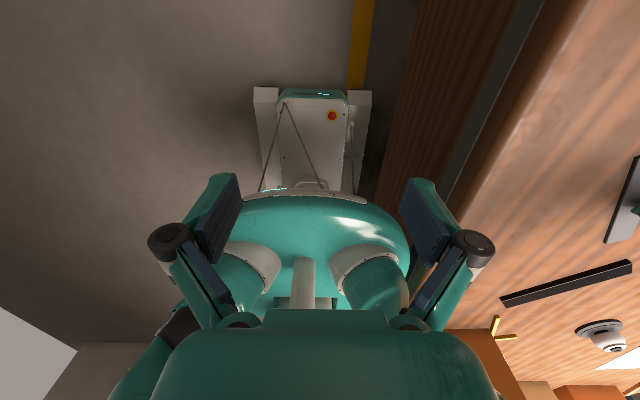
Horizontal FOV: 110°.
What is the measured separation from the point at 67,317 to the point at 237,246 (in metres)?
3.608

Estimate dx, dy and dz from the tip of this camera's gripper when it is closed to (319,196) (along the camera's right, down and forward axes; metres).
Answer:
(-0.002, -0.002, 0.342)

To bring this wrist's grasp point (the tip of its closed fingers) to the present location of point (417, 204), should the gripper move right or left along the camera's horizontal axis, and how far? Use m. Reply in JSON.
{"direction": "right", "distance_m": 0.049}

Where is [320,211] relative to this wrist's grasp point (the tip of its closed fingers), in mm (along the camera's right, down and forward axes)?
(0, 28, 321)

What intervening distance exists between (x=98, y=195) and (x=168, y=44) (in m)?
1.131

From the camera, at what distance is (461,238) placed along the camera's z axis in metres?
0.093

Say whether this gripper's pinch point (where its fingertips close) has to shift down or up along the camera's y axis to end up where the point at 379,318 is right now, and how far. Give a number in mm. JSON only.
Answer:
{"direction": "down", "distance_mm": 36}

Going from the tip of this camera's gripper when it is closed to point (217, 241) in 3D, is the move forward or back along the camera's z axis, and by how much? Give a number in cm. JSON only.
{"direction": "back", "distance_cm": 3.0}

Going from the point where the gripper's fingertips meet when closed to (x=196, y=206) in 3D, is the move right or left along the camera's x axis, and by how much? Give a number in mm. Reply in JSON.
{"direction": "left", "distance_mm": 58}

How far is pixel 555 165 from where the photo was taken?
0.356m

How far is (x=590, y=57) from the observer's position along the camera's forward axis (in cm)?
26.5

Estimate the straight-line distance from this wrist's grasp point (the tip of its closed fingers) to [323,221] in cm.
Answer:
33.1

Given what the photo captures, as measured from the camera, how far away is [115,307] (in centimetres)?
242.2

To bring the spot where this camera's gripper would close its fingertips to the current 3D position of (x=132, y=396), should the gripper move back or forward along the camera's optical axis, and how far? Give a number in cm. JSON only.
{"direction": "forward", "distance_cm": 13.7}

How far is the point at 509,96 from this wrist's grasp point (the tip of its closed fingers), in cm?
34.9

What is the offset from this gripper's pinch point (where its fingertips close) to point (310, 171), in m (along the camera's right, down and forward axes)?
(-0.047, -0.132, 0.965)

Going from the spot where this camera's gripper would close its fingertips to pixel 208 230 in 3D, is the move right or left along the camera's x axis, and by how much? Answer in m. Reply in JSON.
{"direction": "left", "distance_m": 0.049}

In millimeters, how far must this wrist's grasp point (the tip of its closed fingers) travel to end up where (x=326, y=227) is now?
341

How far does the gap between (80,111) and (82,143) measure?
19.9 cm

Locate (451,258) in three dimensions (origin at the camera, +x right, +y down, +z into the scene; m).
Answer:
(0.049, 0.022, 0.086)
